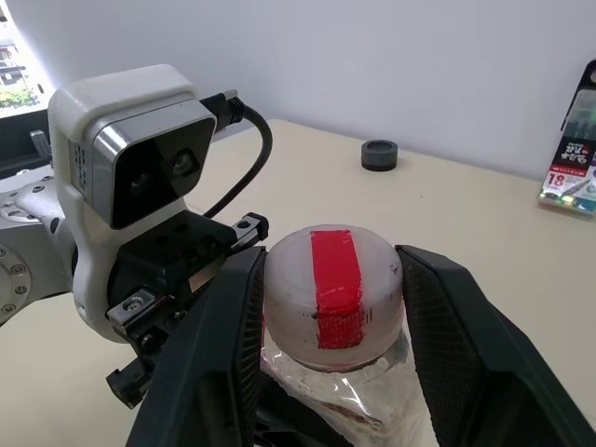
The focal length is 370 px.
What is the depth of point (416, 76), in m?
0.610
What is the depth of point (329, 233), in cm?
10.0
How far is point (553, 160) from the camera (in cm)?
47.8
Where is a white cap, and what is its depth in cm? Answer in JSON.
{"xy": [333, 304], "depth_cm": 8.1}
